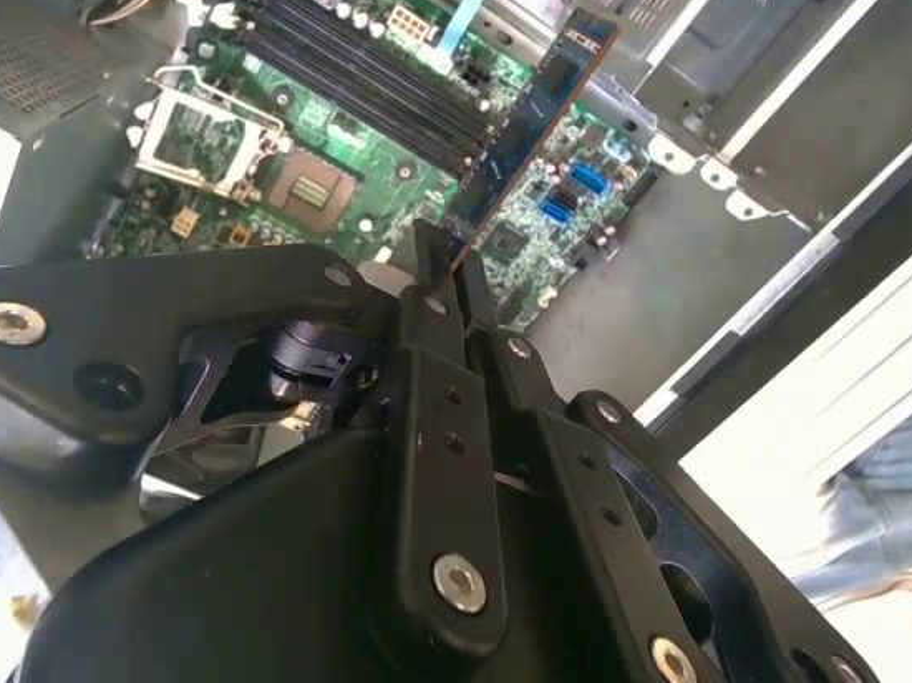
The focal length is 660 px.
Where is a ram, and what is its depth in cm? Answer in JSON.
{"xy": [534, 120], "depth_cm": 14.1}
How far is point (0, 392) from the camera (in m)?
0.06
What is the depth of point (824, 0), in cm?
31.1
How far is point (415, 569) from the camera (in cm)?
6.2
